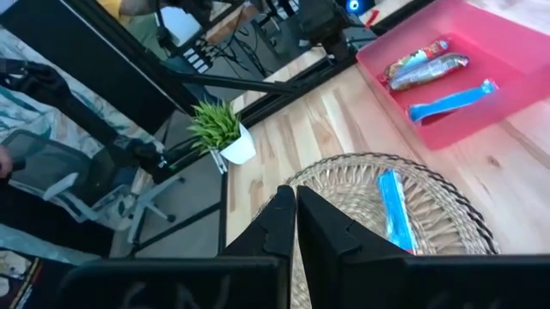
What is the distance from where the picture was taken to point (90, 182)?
1.937 meters

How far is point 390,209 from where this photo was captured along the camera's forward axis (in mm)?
368

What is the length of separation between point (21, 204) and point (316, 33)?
2.380 meters

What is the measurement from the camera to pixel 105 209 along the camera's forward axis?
2.009 metres

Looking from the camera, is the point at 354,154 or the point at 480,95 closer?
the point at 480,95

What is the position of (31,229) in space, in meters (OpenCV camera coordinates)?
(-1.666, 0.535, 1.907)

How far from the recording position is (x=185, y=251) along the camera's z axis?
1.858 meters

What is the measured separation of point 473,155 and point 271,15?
9.801 feet

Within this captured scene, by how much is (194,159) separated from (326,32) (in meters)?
0.485

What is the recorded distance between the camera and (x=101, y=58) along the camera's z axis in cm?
272.4

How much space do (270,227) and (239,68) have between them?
1.831m

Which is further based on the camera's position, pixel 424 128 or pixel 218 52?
pixel 218 52

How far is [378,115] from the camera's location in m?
0.511

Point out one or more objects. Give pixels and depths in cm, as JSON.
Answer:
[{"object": "pink tray", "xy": [447, 78], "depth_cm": 46.7}]

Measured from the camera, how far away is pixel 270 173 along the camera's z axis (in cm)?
58.6

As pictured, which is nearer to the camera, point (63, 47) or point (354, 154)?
point (354, 154)

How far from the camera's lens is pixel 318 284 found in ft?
0.256

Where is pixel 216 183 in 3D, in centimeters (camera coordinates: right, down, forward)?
(-42.8, 23.3, 211.0)
